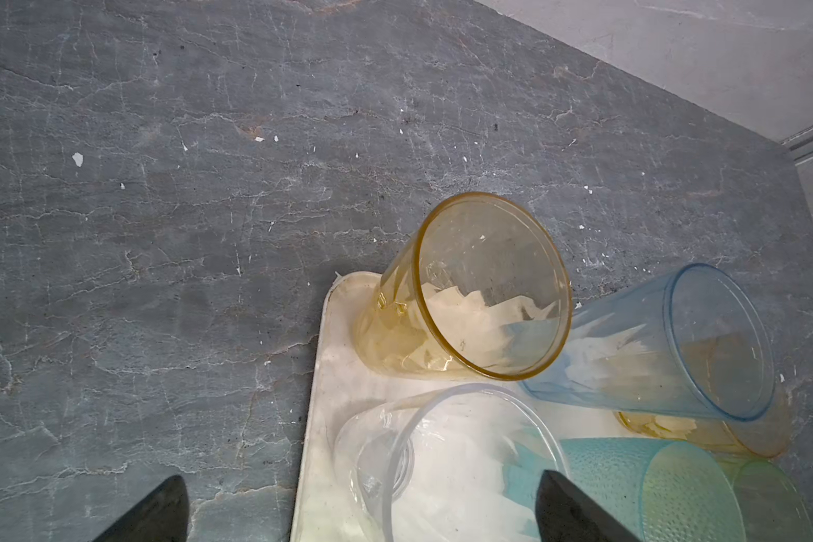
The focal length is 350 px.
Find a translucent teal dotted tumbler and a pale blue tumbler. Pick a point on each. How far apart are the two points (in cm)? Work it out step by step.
Translucent teal dotted tumbler: at (659, 485), depth ≈ 18.9 cm
Pale blue tumbler: at (666, 349), depth ≈ 18.8 cm
Difference in the image plane ≈ 6.8 cm
Depth difference = 18.9 - 18.8 = 0.1 cm
Distance = √(difference in the image plane² + depth difference²) = √(6.8² + 0.1²) = 6.8 cm
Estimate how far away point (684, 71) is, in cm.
51.3
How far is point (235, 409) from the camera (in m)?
0.243
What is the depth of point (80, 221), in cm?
24.5
